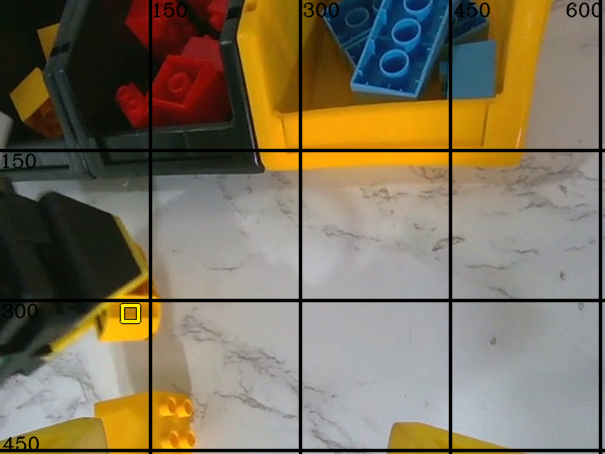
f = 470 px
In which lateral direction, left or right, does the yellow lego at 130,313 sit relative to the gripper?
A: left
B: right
A
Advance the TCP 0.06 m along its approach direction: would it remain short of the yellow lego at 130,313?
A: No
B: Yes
B
